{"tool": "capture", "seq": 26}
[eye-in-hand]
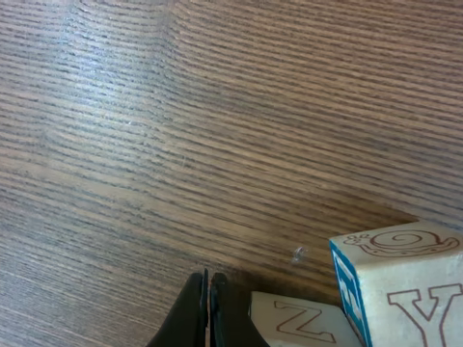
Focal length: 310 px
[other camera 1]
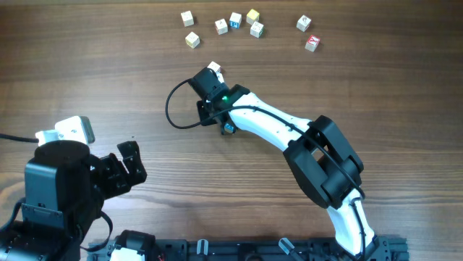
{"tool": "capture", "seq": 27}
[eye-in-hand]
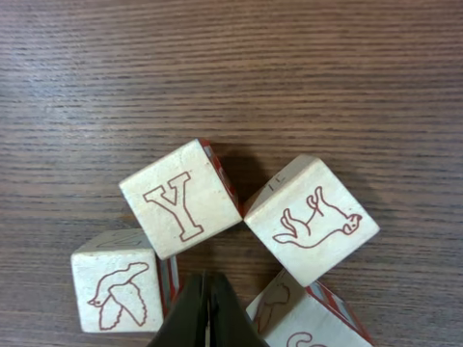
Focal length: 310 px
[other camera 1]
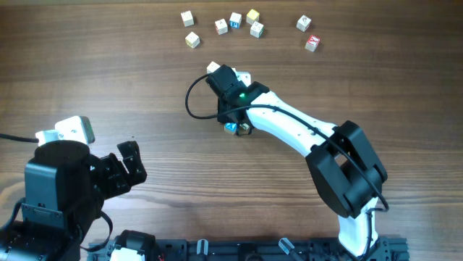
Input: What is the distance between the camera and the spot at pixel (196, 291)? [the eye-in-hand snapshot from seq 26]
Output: 7.8 centimeters.
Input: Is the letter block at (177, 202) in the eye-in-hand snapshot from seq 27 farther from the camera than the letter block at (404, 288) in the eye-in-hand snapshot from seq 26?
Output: Yes.
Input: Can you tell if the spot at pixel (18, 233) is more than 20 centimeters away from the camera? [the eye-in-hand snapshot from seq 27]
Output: No.
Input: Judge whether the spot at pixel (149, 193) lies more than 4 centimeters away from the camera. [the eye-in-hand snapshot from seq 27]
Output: Yes.
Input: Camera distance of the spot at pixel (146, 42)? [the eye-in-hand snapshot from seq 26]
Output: 11.1 centimeters.
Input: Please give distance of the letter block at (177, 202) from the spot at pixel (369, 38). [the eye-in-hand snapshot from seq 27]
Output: 9.4 centimeters.
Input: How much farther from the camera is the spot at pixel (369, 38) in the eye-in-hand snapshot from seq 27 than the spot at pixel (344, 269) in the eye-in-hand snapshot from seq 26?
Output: 2.9 centimeters.
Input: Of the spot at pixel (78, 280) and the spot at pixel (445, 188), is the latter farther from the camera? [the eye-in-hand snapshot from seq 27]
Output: Yes.
